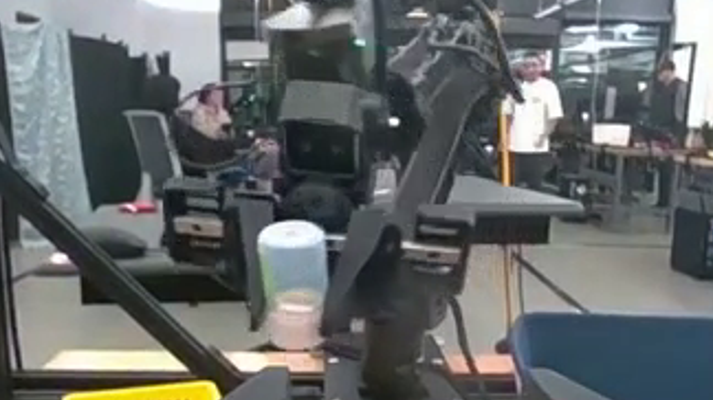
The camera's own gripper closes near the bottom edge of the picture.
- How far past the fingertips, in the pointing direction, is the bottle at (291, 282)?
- Approx. 0.255 m.
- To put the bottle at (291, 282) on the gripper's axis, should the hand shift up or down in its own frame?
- Down.
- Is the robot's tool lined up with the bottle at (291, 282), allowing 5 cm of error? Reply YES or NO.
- NO
